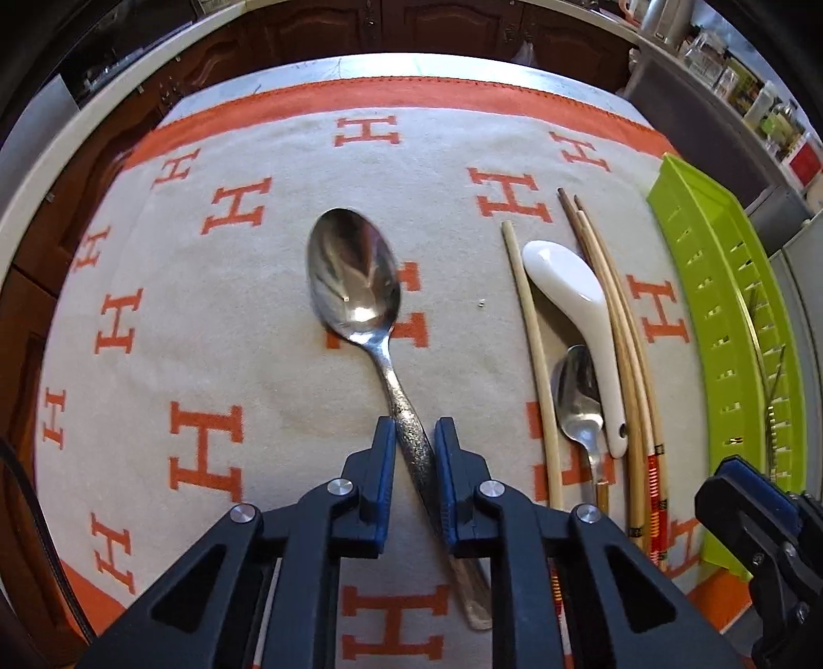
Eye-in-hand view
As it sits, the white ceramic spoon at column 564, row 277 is 2.0 centimeters tall.
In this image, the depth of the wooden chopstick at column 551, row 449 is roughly 12.6 centimeters.
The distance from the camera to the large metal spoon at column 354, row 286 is 14.2 centimeters.
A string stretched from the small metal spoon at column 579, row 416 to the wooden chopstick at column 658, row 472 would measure 6.2 centimeters.
